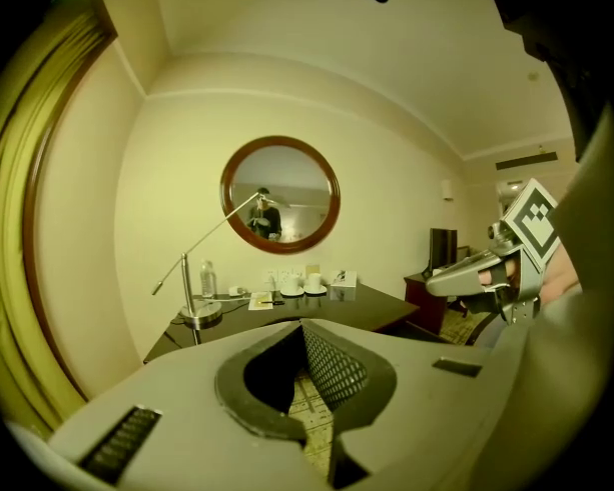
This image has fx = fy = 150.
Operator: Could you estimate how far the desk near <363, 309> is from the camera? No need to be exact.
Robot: approx. 0.68 m
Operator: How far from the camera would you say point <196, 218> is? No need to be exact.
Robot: approx. 0.75 m
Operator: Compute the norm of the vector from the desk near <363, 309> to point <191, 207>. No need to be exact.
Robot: approx. 1.08 m
